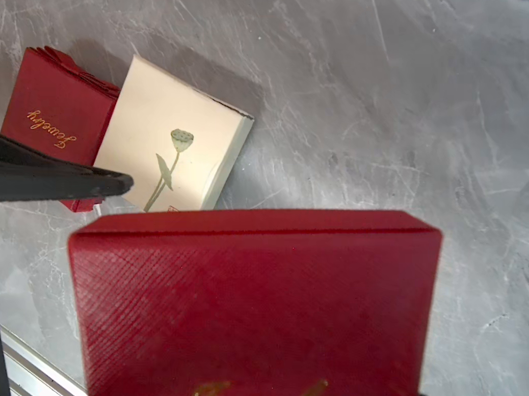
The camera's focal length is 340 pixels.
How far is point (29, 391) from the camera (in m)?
0.337
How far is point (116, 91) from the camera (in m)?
0.254
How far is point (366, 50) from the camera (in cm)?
23.2
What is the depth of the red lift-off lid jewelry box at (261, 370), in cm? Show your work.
Actual span ≈ 7.7 cm
Edge pixels: (85, 370), (421, 370)
Span in the image = 421 - 85 = 336 px
Distance = focal length × actual span / span in the image = 340 × 7.7 / 336 = 7.8 cm
